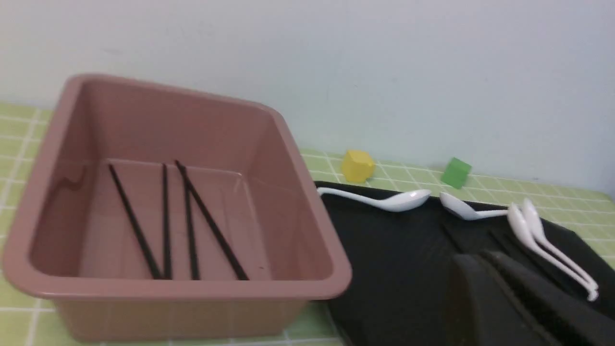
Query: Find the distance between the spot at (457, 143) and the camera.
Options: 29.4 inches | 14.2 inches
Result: 29.4 inches
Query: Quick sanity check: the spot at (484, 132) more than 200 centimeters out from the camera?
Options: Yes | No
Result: No
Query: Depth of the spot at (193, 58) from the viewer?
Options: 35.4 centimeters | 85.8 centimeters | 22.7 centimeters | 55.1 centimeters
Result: 55.1 centimeters
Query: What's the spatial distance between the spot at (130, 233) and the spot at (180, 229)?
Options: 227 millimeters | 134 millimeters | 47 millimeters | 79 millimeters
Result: 47 millimeters
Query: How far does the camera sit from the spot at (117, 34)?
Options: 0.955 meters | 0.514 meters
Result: 0.514 meters
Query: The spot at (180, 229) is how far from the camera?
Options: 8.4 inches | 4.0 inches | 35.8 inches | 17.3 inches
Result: 17.3 inches
